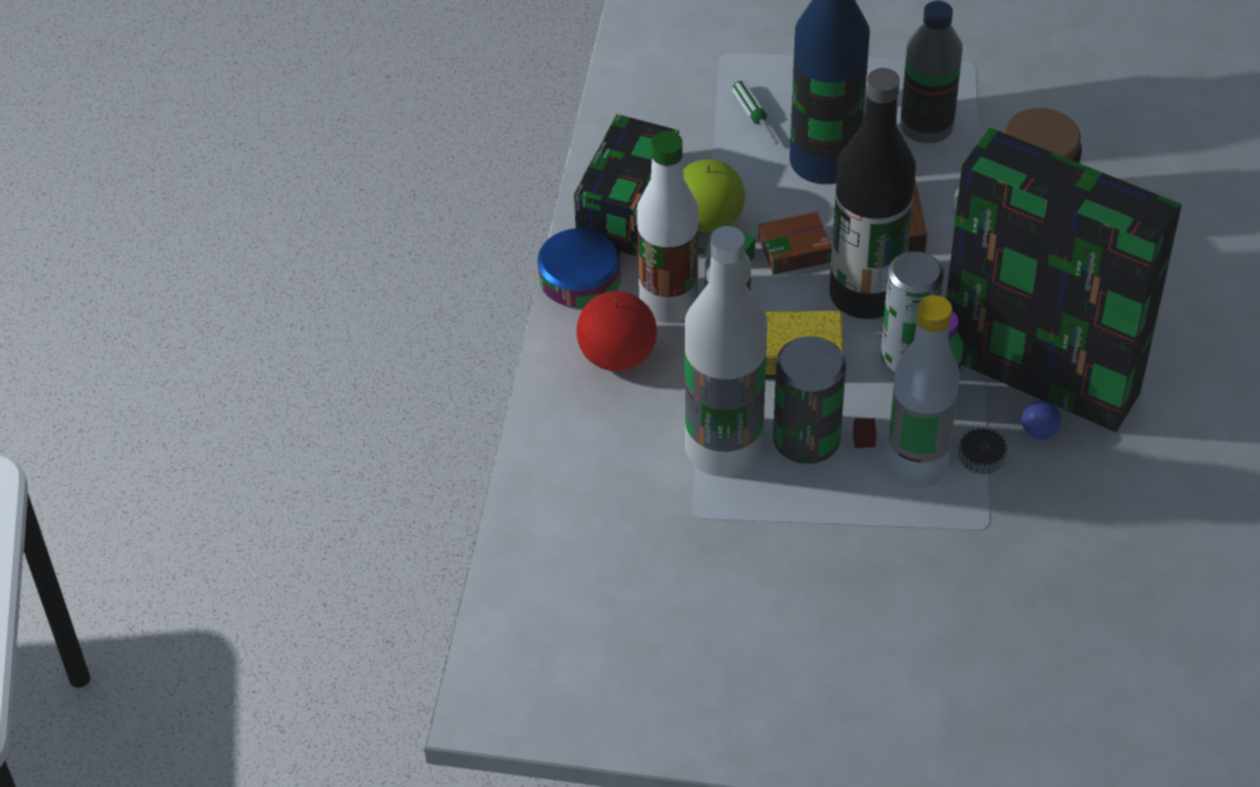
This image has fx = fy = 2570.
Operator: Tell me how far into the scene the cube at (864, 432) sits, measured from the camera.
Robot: 2.49 m
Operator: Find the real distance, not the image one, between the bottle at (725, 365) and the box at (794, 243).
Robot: 0.33 m
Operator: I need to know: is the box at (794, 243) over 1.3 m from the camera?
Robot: Yep
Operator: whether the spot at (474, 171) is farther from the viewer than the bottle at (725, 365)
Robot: Yep
